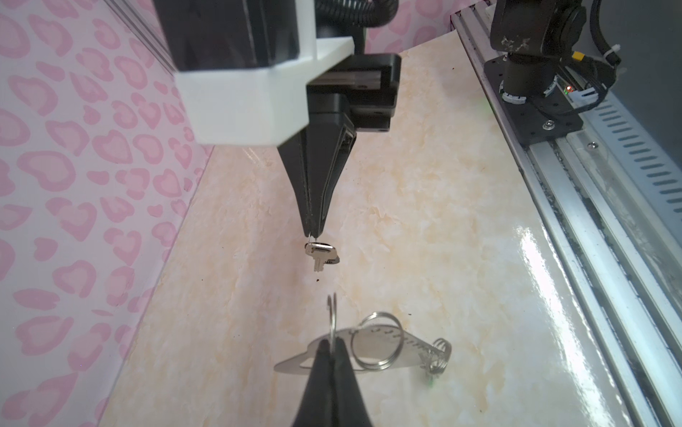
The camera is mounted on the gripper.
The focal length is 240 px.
(1) Please report the distance between the lens and the point at (436, 78). I need it in centimeters.
Solution: The estimated depth of the point at (436, 78) from the camera is 51.0 cm.
(2) Please report the distance between the lens and the point at (78, 412). I need it in centimeters.
Solution: The estimated depth of the point at (78, 412) from the camera is 39.8 cm.
(3) Please report the distance between the lens and the point at (226, 102). I need it in centimeters.
Solution: The estimated depth of the point at (226, 102) from the camera is 6.7 cm.
(4) Please report the distance between the lens and the point at (310, 25). I need it in centimeters.
Solution: The estimated depth of the point at (310, 25) from the camera is 8.0 cm.
(5) Please report the distance between the lens and the point at (264, 243). I need it in centimeters.
Solution: The estimated depth of the point at (264, 243) from the camera is 46.1 cm.
(6) Please report the distance between the lens and the point at (99, 152). I need it in centimeters.
Solution: The estimated depth of the point at (99, 152) from the camera is 48.9 cm.
(7) I'd like the distance from the camera to the point at (67, 77). I need it in centimeters.
Solution: The point at (67, 77) is at a depth of 46.0 cm.
